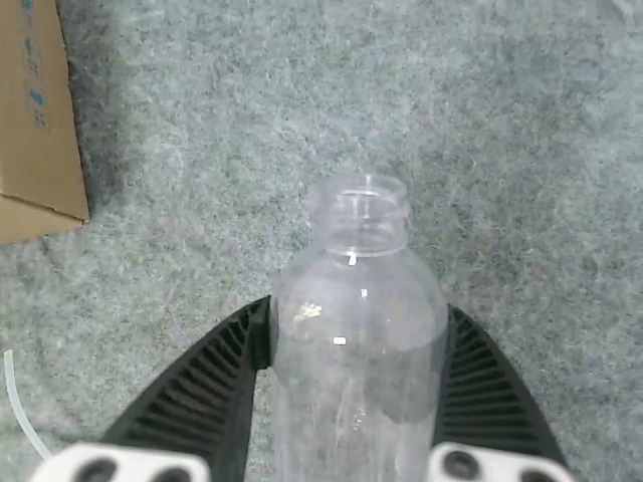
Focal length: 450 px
Measured from the camera, the farther of the surface at (257, 420) and the surface at (56, 22) is the surface at (56, 22).
Of the surface at (199, 63) and the surface at (583, 465), the lower depth value goes to the surface at (583, 465).
The camera is separated from the surface at (172, 319) by 0.203 m.
The camera sees the surface at (229, 378) at a depth of 0.101 m.
The surface at (146, 101) lies at roughly 0.221 m from the camera.
The 3D distance between the surface at (229, 378) and the surface at (257, 420) comes to 0.100 m.
